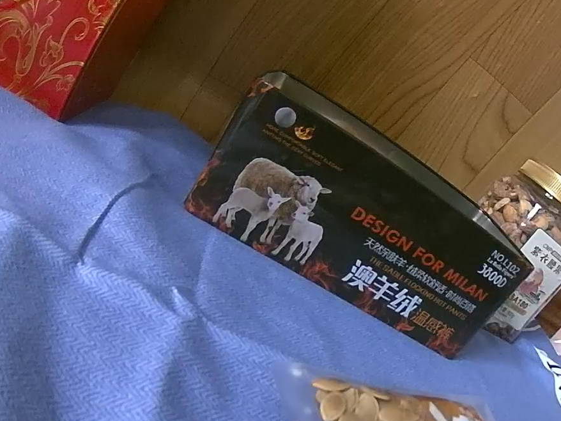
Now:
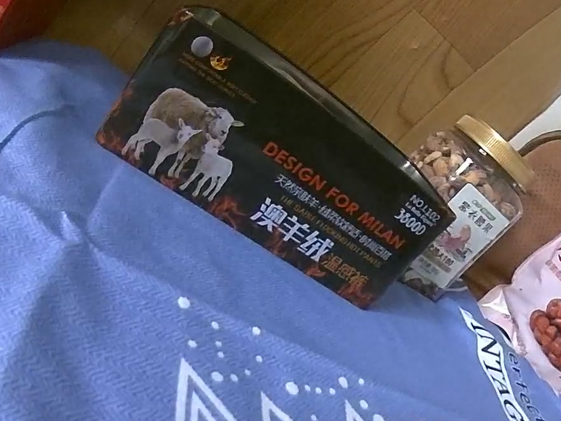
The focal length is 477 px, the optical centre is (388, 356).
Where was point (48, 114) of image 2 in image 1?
[138, 186]
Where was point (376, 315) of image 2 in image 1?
[461, 363]
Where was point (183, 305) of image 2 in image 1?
[295, 373]
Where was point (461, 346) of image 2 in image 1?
[539, 386]
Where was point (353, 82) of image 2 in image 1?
[418, 133]
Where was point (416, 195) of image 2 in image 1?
[497, 250]
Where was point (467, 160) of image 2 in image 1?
[535, 206]
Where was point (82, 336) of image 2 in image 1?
[210, 408]
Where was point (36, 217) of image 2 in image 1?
[148, 293]
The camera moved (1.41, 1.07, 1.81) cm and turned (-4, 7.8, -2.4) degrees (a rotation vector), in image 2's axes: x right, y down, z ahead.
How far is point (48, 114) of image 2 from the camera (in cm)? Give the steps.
Same point in image 1: (138, 186)
Lens distortion: too large to triangulate
Estimated depth ≈ 16.4 cm
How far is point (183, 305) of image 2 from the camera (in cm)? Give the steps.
Same point in image 1: (295, 373)
Lens distortion: too large to triangulate
Estimated depth ≈ 17.1 cm
